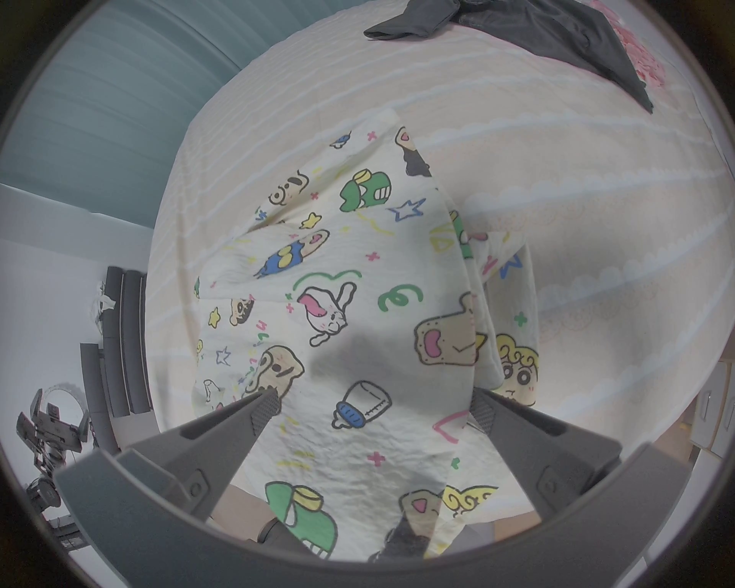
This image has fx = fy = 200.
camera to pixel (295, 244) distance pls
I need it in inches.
approx. 5.4 inches
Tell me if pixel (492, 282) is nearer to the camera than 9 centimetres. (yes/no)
no
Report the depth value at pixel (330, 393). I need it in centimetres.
approx. 10.6 centimetres
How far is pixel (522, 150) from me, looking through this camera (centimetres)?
approx. 11.5 centimetres
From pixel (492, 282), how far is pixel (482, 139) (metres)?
approx. 0.127 metres
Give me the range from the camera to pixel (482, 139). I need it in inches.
approx. 5.0 inches
